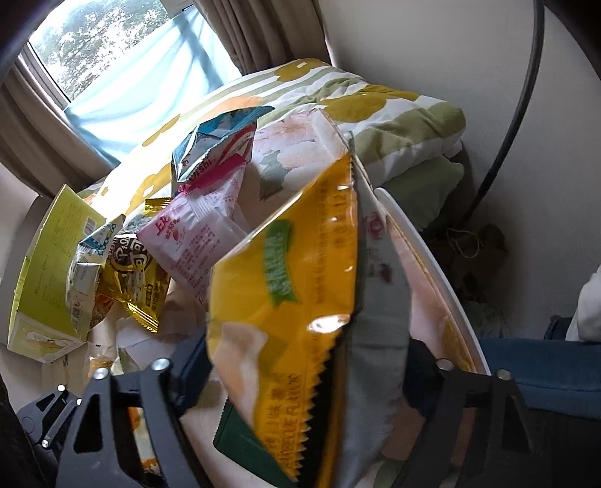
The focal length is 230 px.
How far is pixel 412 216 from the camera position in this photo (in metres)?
0.468

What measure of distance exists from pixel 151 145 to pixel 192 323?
1.049 meters

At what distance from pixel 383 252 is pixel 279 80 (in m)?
0.963

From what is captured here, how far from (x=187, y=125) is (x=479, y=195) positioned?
1.014 metres

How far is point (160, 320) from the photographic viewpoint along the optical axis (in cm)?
13.8

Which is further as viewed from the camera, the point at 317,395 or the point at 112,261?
the point at 112,261

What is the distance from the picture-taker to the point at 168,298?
0.150m

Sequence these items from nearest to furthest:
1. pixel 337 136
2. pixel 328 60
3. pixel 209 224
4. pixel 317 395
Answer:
pixel 317 395
pixel 209 224
pixel 337 136
pixel 328 60

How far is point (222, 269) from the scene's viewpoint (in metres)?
0.077

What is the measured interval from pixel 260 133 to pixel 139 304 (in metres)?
0.230

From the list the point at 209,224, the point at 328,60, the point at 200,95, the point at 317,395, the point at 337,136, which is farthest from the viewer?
the point at 200,95

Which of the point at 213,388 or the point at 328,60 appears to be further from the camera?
the point at 328,60

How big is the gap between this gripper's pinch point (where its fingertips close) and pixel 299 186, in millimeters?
118

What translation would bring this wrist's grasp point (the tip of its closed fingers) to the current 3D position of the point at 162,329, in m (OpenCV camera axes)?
(-0.099, 0.015, 0.007)

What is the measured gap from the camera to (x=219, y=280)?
0.076 metres

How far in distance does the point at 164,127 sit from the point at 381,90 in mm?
972

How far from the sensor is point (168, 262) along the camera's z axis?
130 mm

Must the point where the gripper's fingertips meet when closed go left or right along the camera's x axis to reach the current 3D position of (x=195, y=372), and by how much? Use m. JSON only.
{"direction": "left", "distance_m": 0.038}

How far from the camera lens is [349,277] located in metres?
0.064

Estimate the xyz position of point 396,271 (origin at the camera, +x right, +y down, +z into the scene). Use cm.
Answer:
(3.0, 0.5, 6.8)

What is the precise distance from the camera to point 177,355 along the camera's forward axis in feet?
0.227

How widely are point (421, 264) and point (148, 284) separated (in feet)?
0.566

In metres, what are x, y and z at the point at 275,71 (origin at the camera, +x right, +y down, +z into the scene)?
(-0.114, -0.825, 0.786)

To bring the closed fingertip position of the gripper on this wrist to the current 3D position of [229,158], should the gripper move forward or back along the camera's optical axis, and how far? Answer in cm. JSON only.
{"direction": "forward", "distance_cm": 2.8}

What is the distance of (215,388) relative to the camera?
134 mm

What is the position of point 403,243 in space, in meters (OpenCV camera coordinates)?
(0.058, -0.007, 0.122)

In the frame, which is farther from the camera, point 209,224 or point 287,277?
point 209,224
